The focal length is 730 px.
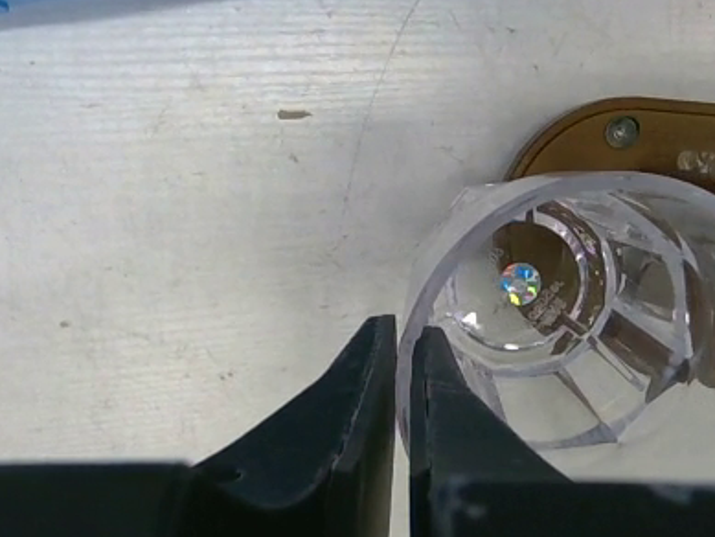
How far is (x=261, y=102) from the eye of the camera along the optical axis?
28.1cm

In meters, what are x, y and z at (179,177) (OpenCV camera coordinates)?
(-0.068, -0.035, 0.287)

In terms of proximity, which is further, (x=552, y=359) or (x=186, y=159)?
(x=186, y=159)

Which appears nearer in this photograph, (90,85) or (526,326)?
(526,326)

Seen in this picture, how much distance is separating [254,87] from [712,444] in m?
0.201

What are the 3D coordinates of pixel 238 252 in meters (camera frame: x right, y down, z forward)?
(-0.047, -0.006, 0.293)

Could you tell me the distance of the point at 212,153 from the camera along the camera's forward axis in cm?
28.5

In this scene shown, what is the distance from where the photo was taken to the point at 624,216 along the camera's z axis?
7.95 inches

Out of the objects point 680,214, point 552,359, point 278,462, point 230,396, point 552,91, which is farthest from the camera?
point 230,396

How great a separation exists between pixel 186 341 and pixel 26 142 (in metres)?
0.097

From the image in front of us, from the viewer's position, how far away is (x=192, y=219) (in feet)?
0.953

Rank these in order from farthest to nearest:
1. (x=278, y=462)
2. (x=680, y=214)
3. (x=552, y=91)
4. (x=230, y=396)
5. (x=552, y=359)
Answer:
(x=230, y=396) → (x=552, y=91) → (x=552, y=359) → (x=680, y=214) → (x=278, y=462)

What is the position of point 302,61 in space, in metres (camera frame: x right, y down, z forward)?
(-0.021, -0.079, 0.277)

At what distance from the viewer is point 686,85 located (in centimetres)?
27.6

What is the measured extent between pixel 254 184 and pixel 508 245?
0.110m

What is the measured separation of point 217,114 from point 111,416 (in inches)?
5.16

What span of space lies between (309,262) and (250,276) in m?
0.024

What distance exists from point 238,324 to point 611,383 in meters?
0.153

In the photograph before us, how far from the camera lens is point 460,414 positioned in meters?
0.094

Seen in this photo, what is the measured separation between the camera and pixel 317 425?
9.1cm

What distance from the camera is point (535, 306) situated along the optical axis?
226 millimetres

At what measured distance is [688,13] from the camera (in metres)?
0.271

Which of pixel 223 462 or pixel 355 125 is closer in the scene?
pixel 223 462
